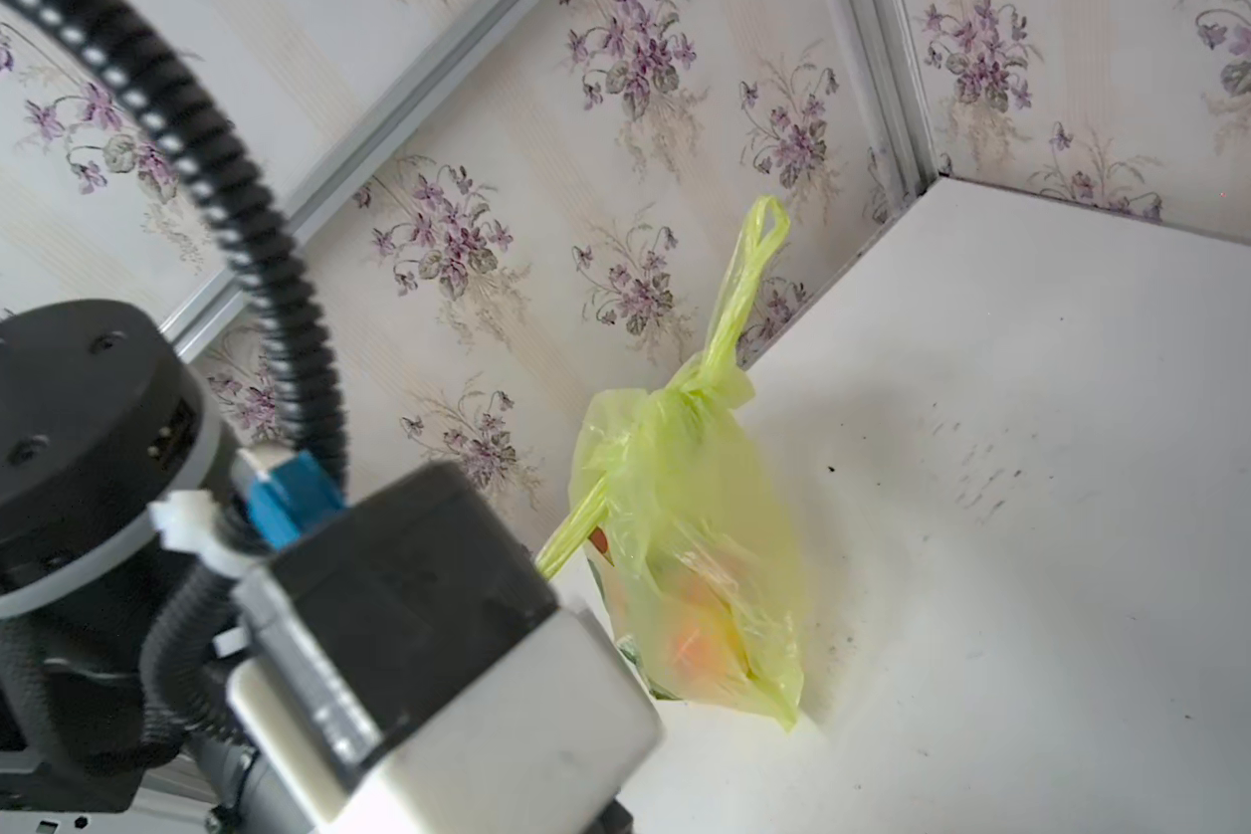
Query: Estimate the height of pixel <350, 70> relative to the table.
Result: Its height is 0.414 meters.
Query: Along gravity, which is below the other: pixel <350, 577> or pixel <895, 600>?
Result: Pixel <895, 600> is lower.
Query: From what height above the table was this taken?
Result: The camera is at 0.472 meters.
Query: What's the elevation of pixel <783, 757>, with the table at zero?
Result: It's 0.000 meters up.
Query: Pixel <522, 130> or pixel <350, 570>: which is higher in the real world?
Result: It's pixel <350, 570>.
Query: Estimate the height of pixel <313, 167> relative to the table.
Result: Its height is 0.389 meters.
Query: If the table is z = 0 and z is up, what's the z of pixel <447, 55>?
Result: Its height is 0.380 meters.
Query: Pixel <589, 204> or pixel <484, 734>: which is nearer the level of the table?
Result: Pixel <589, 204> is lower.
